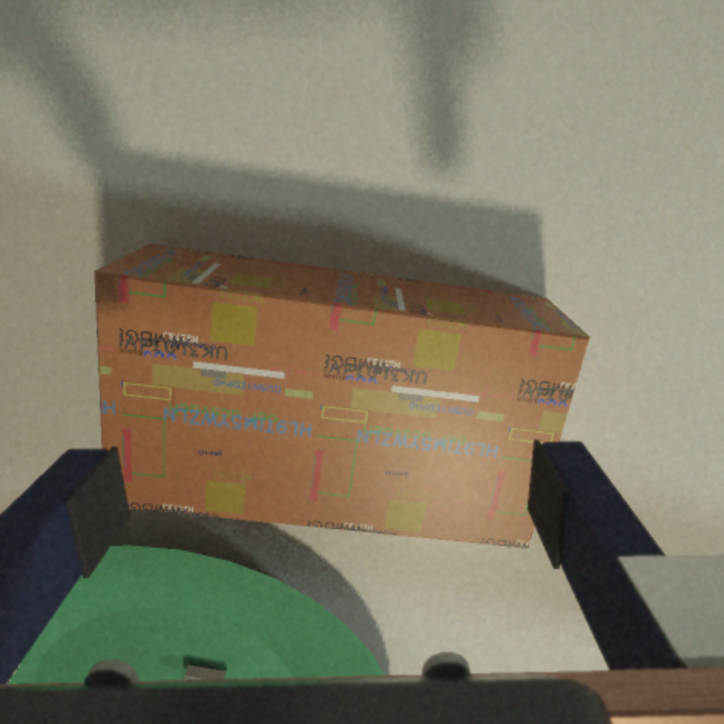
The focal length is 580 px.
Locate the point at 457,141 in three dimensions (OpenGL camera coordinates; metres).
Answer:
(0.031, 0.070, -0.183)

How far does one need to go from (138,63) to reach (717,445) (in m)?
0.245

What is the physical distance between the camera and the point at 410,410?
0.169m

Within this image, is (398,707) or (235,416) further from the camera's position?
(235,416)

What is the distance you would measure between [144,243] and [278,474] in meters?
0.090

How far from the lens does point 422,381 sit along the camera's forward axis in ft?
0.544

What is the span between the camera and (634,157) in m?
0.184

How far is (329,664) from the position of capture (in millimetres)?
248

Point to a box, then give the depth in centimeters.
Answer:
(329,394), 16.7 centimeters

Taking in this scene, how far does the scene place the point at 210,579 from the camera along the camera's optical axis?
22.8 cm

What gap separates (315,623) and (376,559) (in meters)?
0.035

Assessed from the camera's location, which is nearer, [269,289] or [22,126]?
[269,289]

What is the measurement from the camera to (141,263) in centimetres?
17.0

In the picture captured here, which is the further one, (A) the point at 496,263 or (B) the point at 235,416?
(A) the point at 496,263

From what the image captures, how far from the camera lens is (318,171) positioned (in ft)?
0.614

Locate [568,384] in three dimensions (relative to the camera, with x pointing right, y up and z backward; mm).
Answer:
(60, -7, -166)

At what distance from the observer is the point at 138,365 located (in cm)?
16.5

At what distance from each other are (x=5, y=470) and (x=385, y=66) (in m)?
0.203
